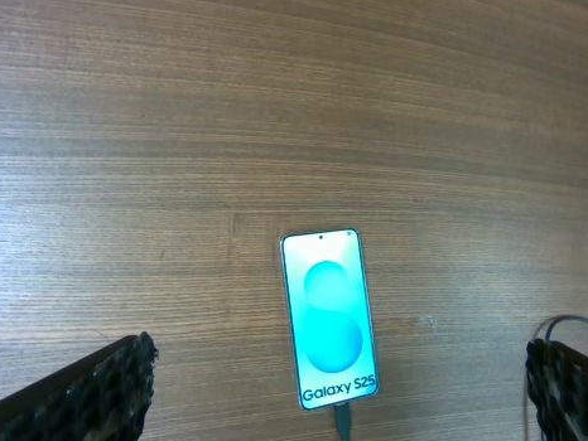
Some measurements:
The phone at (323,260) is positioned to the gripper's left.
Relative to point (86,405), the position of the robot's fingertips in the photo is higher.
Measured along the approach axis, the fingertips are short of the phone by 22.5 cm.
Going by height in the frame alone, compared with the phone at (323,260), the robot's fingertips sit lower.
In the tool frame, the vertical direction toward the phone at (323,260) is down.
